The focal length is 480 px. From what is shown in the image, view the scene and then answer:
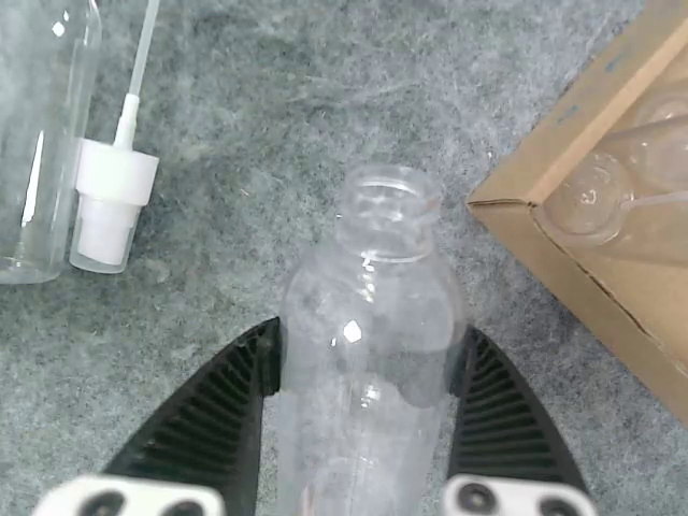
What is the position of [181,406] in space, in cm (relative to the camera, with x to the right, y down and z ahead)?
(-3.3, 2.8, 9.3)

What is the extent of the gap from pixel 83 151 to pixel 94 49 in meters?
0.04

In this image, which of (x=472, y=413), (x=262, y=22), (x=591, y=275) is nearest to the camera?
(x=472, y=413)

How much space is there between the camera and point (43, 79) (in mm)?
161

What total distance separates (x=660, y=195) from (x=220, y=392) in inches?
6.71

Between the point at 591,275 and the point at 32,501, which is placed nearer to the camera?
the point at 591,275

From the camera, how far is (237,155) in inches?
6.71

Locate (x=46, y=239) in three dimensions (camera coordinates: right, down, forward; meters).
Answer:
(-0.100, -0.007, 0.158)

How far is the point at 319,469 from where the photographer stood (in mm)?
147

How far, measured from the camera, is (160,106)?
166mm

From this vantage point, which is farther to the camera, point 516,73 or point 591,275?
point 516,73

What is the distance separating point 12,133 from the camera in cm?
16.1

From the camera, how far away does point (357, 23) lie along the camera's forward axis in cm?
17.1

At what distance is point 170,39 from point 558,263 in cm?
14.6

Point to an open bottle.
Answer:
(376, 268)

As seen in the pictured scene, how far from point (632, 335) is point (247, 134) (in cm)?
14.1

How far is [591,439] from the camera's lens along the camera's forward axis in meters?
0.20

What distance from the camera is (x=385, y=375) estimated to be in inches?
5.31
